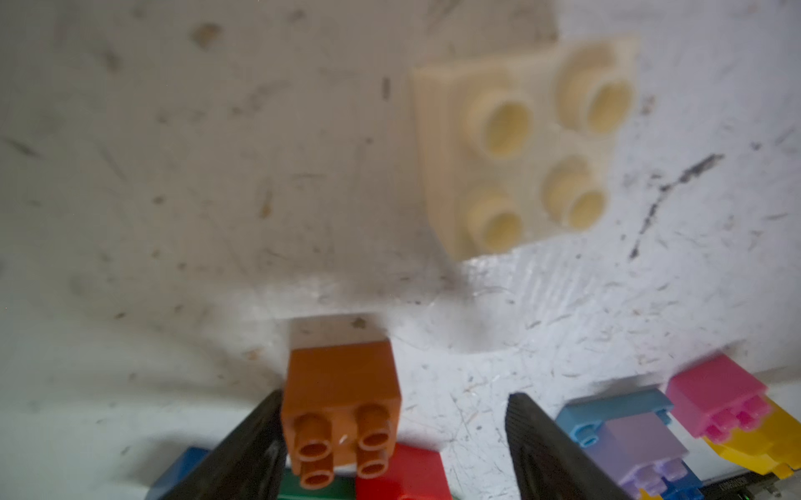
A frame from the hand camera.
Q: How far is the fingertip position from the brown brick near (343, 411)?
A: ~1.0in
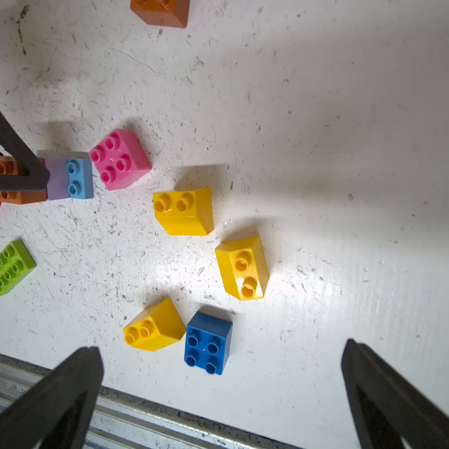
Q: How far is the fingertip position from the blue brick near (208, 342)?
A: ~3.8in
